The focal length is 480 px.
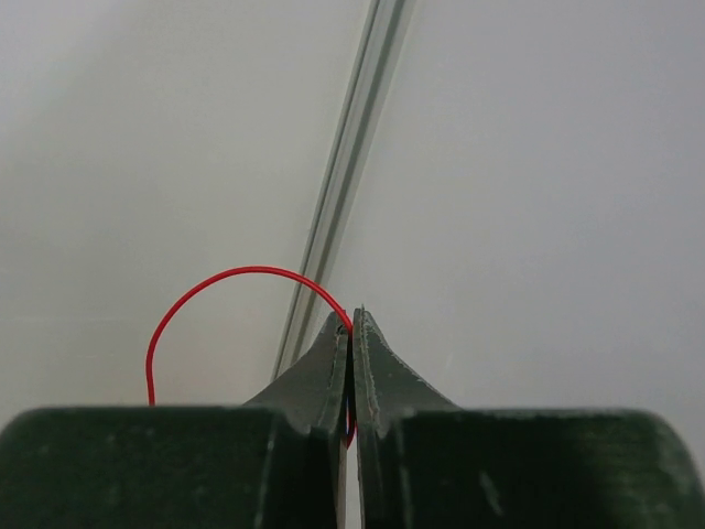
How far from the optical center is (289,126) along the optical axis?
48.9 cm

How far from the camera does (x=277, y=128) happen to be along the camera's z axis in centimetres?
48.6

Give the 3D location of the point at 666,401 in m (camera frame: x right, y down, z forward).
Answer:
(0.137, 0.060, 0.204)

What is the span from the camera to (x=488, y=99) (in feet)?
1.04

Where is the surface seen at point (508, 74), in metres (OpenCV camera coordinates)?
(0.099, -0.121, 0.301)

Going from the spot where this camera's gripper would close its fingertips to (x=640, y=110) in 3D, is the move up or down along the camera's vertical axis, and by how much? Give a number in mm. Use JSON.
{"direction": "up", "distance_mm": 89}

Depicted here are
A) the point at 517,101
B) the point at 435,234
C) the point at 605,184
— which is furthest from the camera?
the point at 435,234

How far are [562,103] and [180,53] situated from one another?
0.33 m

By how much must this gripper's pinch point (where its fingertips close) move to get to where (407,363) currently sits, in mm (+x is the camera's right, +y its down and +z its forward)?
(47, 67, 258)

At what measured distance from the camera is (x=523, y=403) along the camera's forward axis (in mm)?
283

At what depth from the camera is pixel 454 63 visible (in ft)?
1.16

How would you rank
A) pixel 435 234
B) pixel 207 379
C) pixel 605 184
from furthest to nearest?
pixel 207 379 → pixel 435 234 → pixel 605 184

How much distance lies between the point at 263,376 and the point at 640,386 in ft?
1.77

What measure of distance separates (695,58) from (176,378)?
2.123 feet

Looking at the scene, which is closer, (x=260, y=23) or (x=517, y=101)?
(x=517, y=101)

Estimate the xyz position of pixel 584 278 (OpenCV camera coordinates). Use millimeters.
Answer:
(120, 7, 245)

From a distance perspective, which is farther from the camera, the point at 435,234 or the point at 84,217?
the point at 84,217

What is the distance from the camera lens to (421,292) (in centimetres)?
38.9

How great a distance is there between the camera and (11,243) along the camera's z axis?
472 millimetres

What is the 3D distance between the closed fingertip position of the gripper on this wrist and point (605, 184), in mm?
163

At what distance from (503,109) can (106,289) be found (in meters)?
0.46

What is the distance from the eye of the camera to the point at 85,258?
50.6 centimetres

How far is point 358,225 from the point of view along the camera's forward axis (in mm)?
502

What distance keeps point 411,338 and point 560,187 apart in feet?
0.61

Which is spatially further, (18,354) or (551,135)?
(18,354)

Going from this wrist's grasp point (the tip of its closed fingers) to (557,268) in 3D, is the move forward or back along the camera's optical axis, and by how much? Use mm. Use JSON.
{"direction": "forward", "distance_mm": 111}

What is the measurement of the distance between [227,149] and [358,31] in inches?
6.79
